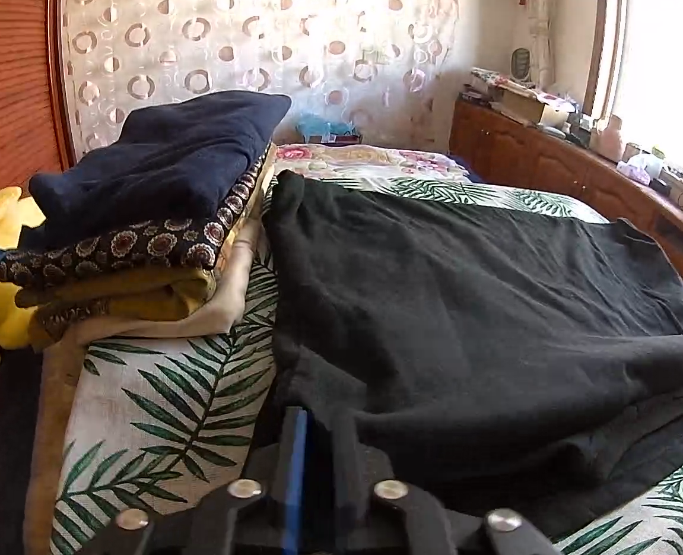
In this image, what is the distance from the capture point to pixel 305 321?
0.647 ft

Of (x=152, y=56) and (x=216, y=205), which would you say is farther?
(x=152, y=56)

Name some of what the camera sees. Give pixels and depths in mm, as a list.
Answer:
- black garment (477, 310): 224 mm
- green palm-leaf white sheet (164, 405): 158 mm

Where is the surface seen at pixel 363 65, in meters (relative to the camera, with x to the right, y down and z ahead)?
(0.139, -1.219, 1.844)

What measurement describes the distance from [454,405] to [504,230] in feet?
0.852

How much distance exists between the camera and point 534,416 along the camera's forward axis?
5.48 inches

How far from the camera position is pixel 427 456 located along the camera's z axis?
5.10 inches

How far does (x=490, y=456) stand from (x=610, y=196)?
5.157 ft

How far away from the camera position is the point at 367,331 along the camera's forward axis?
7.36 inches

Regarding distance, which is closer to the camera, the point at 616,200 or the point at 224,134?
the point at 224,134

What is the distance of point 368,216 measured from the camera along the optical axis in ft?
1.030

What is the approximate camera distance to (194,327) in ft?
0.642

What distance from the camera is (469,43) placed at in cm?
187.4

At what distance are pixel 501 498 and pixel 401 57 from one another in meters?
2.220

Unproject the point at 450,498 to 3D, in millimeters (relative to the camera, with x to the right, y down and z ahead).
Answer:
(48, 91, 129)

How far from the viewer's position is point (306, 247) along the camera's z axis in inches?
10.35

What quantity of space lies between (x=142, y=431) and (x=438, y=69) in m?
2.347

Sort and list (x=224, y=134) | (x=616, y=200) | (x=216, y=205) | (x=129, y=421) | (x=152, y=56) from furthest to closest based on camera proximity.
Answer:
(x=152, y=56) > (x=616, y=200) > (x=224, y=134) > (x=216, y=205) > (x=129, y=421)
